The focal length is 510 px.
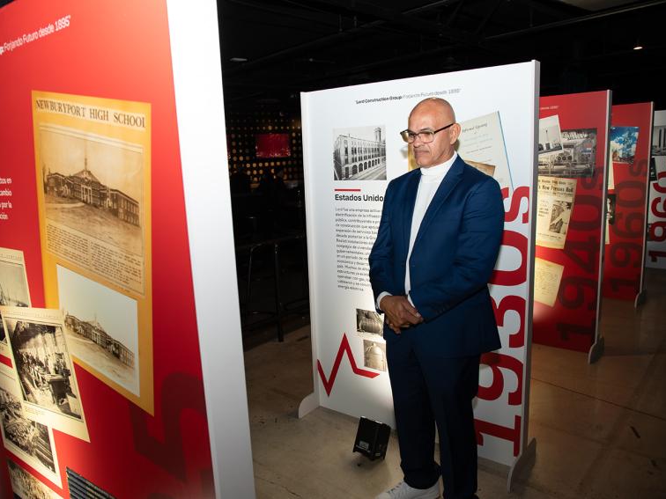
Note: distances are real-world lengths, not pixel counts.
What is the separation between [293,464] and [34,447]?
1.46 meters

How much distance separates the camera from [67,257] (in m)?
1.30

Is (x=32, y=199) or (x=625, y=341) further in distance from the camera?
(x=625, y=341)

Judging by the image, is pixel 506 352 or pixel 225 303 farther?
pixel 506 352

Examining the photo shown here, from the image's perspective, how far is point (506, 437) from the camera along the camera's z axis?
267 cm

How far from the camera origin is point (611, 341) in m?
4.52

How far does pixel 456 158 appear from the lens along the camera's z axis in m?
2.08

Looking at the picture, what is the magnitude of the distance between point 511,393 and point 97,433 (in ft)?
6.53

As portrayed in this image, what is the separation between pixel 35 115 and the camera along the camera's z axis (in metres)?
1.26

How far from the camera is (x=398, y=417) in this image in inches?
92.3

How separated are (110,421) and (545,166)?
3.82 meters

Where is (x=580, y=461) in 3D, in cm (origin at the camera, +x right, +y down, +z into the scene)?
(135, 116, 277)

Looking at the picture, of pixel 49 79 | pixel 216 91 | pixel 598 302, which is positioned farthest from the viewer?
pixel 598 302

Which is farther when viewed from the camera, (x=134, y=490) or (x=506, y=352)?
(x=506, y=352)

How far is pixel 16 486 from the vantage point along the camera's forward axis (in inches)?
77.5

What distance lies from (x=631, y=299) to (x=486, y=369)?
12.5 ft

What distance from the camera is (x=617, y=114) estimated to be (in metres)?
5.45

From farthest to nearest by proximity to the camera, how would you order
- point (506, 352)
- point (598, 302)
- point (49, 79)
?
point (598, 302) > point (506, 352) > point (49, 79)

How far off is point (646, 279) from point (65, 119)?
7138 mm

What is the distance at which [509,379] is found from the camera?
261 centimetres

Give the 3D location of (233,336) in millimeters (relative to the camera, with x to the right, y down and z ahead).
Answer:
(-209, 184, 1066)

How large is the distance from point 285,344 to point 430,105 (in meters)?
3.19

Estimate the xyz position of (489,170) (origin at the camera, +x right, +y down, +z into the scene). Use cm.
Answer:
(78, -39, 252)
